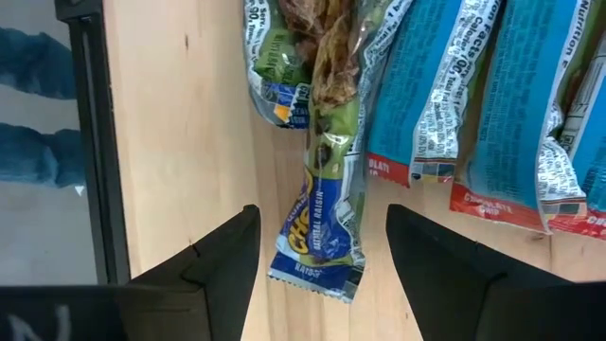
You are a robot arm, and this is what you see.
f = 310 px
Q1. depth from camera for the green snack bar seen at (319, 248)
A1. ~0.103 m.

